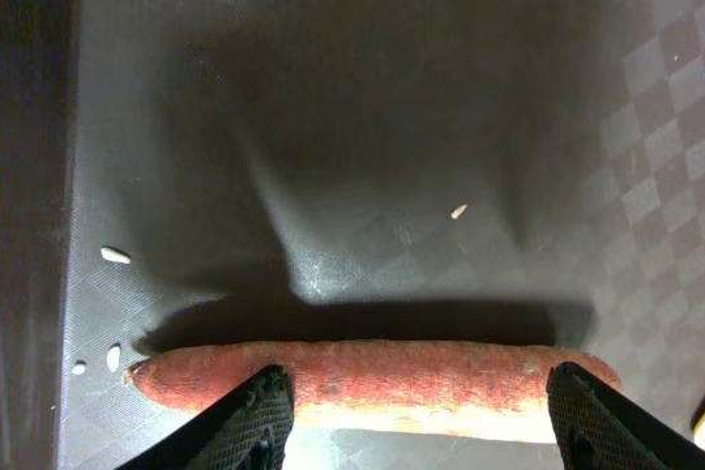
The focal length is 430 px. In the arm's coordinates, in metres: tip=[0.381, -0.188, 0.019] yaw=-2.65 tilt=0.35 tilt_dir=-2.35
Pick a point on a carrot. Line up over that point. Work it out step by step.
Carrot: at (430, 387)
Spot straight below the gripper: (402, 363)
Offset right in the picture ≈ 0.005 m
Offset up in the picture ≈ -0.005 m
Picture right, in the arm's axes = (cos(yaw), sin(yaw)) = (cos(-2.65), sin(-2.65)) = (-0.882, -0.472)
Picture up, in the arm's axes = (-sin(yaw), cos(yaw)) = (0.472, -0.882)
Move = offset right * picture right + offset up * picture up = 0.005 * (-0.882, -0.472) + (-0.005) * (0.472, -0.882) = (-0.007, 0.002) m
Target = tip + move = (0.381, -0.188) + (-0.007, 0.002) = (0.374, -0.186) m
Distance to move = sqrt((-0.007)^2 + 0.002^2) = 0.007 m
Already lined up (within 0.02 m)? 0.007 < 0.02, so yes
